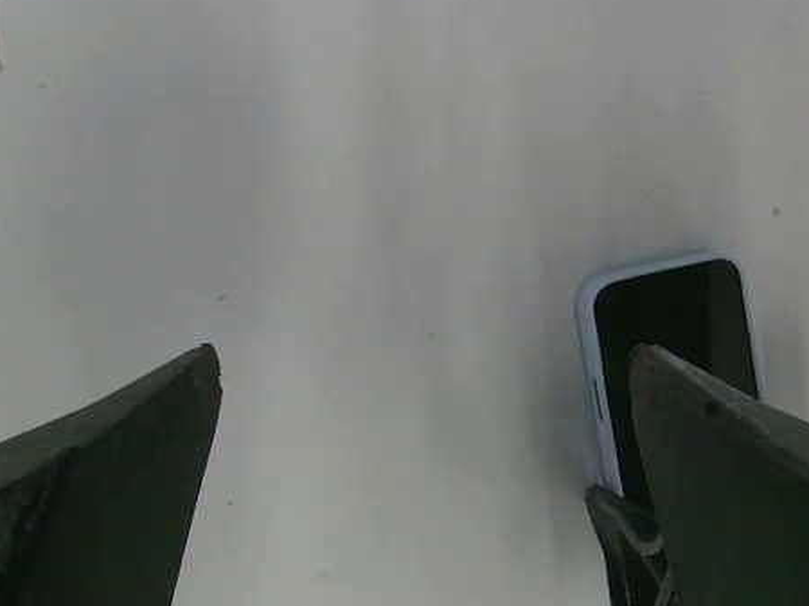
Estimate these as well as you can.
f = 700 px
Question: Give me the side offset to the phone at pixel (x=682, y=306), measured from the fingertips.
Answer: right: 11.9 centimetres

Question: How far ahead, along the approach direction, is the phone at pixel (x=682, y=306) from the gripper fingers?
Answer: 11.6 centimetres

